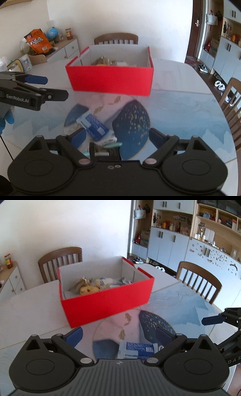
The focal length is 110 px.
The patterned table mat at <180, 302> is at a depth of 42 cm.
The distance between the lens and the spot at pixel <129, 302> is 34 cm.
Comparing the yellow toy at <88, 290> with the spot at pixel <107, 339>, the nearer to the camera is the spot at pixel <107, 339>.
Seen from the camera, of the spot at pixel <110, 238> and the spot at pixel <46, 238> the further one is the spot at pixel <110, 238>.
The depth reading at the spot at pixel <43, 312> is 33 cm.
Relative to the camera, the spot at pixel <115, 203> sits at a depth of 87 cm.
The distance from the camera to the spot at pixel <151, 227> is 213 cm.
